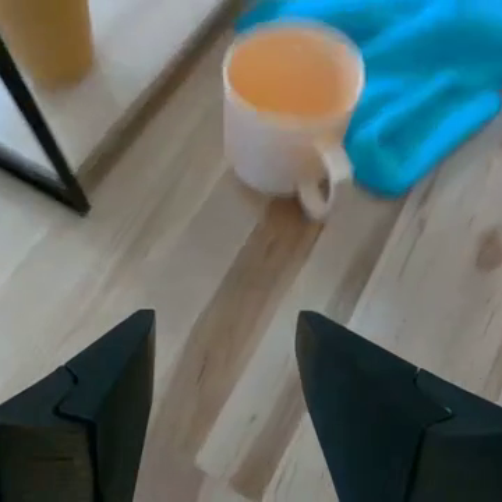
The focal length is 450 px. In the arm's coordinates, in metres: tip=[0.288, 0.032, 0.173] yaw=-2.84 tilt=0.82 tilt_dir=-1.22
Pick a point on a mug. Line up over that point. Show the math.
Mug: at (293, 62)
Where the gripper would land: (228, 425)
Offset right in the image ~ 0.054 m
Offset up in the image ~ 0.227 m
Image right, in the arm's axes = (cos(yaw), sin(yaw)) = (cos(-2.84), sin(-2.84)) = (-0.955, -0.297)
Image up, in the arm's axes = (-sin(yaw), cos(yaw)) = (0.297, -0.955)
Move = offset right * image right + offset up * image up = 0.054 * (-0.955, -0.297) + 0.227 * (0.297, -0.955) = (0.016, -0.233) m
Target = tip + move = (0.288, 0.032) + (0.016, -0.233) = (0.304, -0.201) m
Distance to move = sqrt(0.016**2 + (-0.233)**2) = 0.234 m
Lined up to begin with (within 0.02 m)? 0.234 >= 0.02, so no
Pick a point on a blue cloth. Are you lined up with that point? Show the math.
Blue cloth: at (445, 48)
Where the gripper would land: (228, 425)
Offset right in the image ~ 0.188 m
Offset up in the image ~ 0.282 m
Image right, in the arm's axes = (cos(yaw), sin(yaw)) = (cos(-2.84), sin(-2.84)) = (-0.955, -0.297)
Image up, in the arm's axes = (-sin(yaw), cos(yaw)) = (0.297, -0.955)
Move = offset right * image right + offset up * image up = 0.188 * (-0.955, -0.297) + 0.282 * (0.297, -0.955) = (-0.096, -0.325) m
Target = tip + move = (0.288, 0.032) + (-0.096, -0.325) = (0.192, -0.293) m
Distance to move = sqrt((-0.096)**2 + (-0.325)**2) = 0.339 m
Lined up (within 0.02 m)? 0.339 >= 0.02, so no
